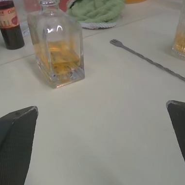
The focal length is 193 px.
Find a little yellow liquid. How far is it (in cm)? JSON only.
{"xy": [58, 58], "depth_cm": 26.5}
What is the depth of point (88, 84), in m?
0.288
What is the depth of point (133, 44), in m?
0.390
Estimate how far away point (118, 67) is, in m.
0.321
